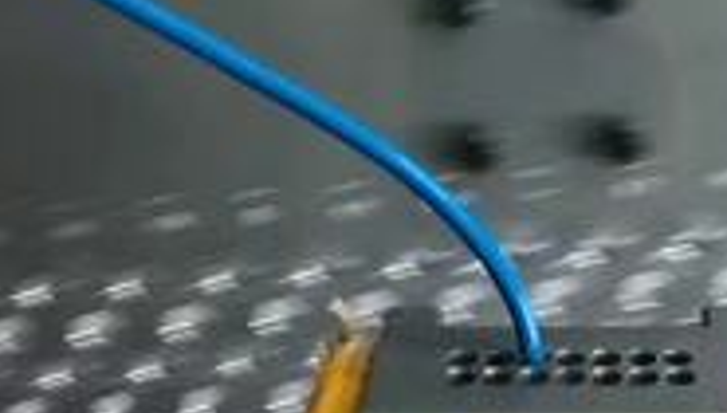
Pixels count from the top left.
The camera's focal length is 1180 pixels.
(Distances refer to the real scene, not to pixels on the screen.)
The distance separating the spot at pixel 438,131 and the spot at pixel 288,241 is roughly 0.040 metres.
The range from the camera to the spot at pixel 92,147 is 0.256 metres.
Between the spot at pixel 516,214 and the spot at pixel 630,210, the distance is 0.024 metres.
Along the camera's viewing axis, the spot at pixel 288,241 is 0.256 metres out.
